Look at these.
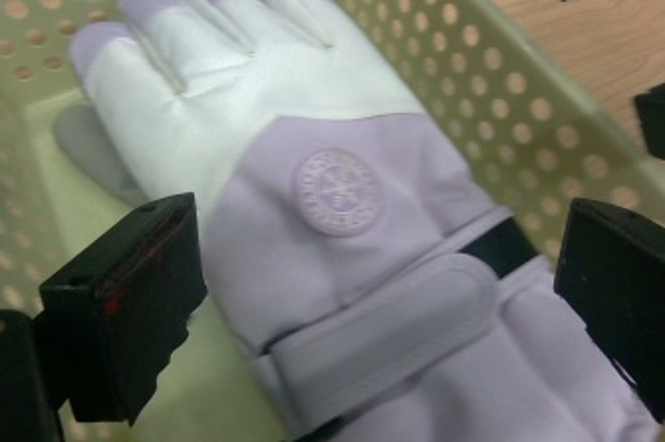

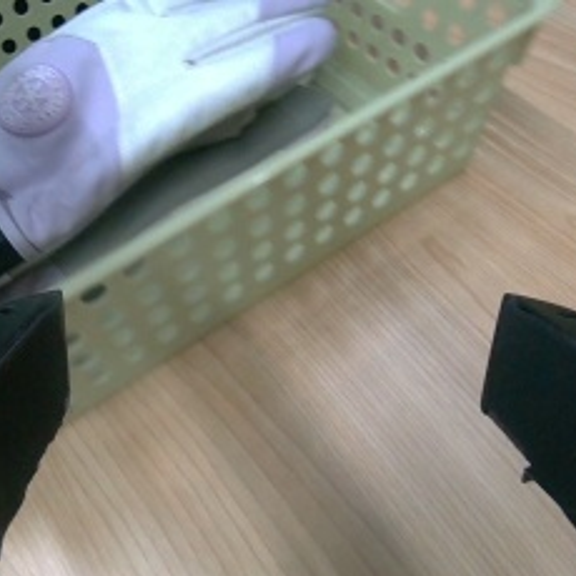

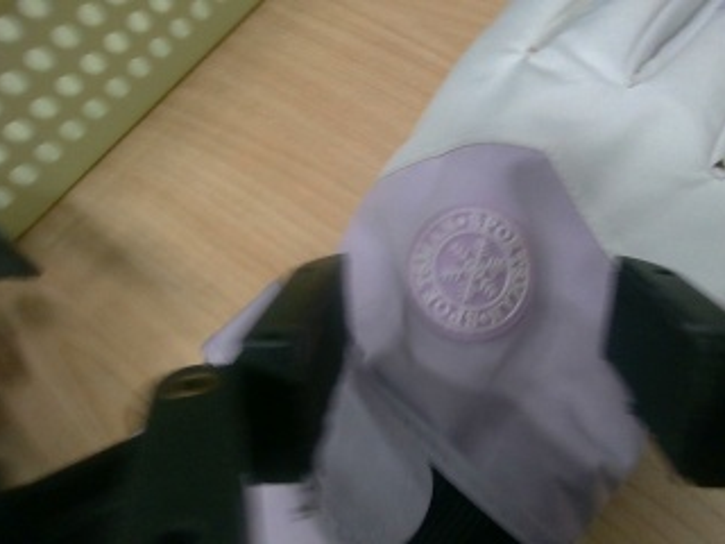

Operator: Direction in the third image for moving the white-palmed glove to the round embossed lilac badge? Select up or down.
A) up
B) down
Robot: B
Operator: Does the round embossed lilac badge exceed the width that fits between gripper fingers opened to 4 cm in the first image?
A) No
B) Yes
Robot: A
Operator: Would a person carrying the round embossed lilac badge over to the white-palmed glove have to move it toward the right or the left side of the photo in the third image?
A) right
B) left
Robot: A
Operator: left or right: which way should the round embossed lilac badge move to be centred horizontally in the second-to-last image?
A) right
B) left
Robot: A
